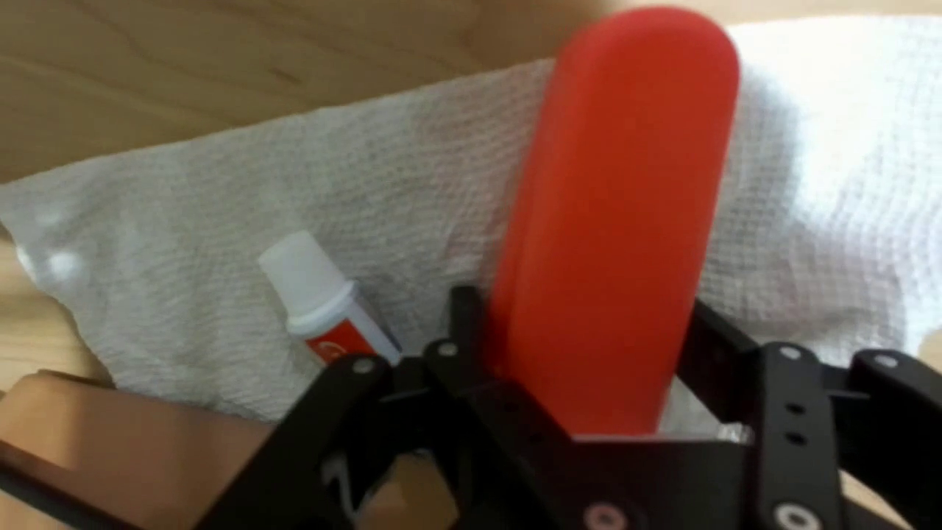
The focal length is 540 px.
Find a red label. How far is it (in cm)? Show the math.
Position in the image: (340, 341)
Edge pixels: (321, 357), (361, 336)
Span in pixels = √((361 − 321)² + (357 − 336)²) = 45 px
Real span ≈ 1.4 cm
Depth = focal length × real span ÷ span in pixels = 540 × 1.4 ÷ 45 = 16.8 cm
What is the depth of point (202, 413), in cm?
18.5
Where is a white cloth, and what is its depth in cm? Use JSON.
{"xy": [353, 185], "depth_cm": 15.4}
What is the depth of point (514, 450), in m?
0.085
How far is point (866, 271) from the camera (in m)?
0.149
